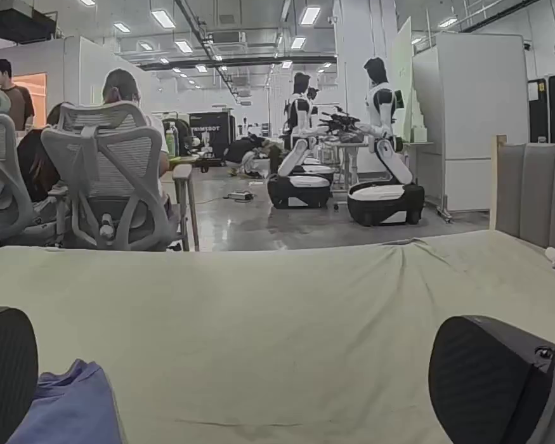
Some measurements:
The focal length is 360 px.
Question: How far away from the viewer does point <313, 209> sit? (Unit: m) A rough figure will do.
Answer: 4.0

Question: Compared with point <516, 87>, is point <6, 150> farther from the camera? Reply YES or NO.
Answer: NO

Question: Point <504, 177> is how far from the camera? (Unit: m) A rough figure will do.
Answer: 1.2

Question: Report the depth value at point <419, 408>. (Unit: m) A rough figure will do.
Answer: 0.5

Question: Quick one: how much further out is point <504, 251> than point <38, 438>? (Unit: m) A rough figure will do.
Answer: 0.7

